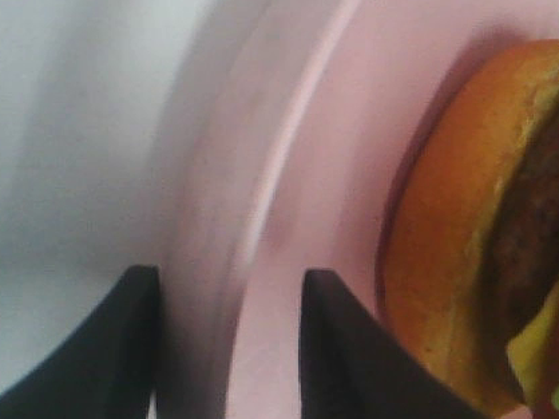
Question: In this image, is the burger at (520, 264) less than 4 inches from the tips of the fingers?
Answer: yes

